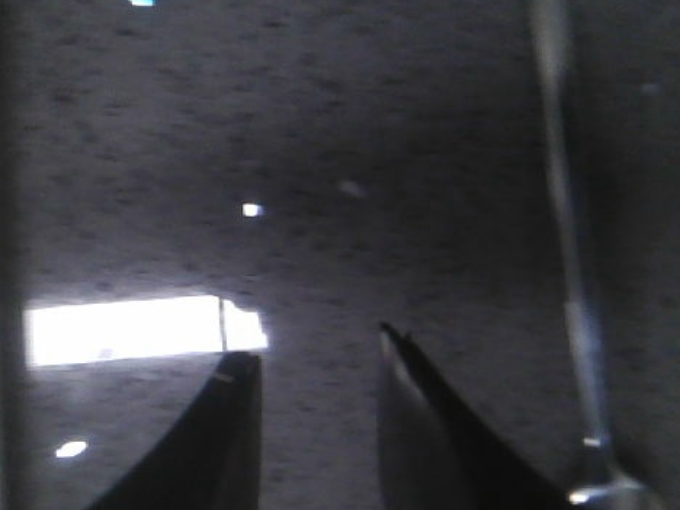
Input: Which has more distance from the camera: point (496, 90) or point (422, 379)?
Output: point (496, 90)
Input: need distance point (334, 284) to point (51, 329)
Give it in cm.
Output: 8.2 centimeters
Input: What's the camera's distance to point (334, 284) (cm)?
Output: 20.9 centimeters
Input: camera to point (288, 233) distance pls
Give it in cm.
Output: 20.5 centimeters
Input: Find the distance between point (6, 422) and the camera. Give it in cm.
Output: 20.8 centimeters
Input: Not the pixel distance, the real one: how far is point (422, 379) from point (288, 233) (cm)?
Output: 11.1 centimeters
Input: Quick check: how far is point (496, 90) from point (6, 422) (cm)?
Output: 17.0 centimeters
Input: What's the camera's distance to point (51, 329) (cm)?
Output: 20.5 centimeters
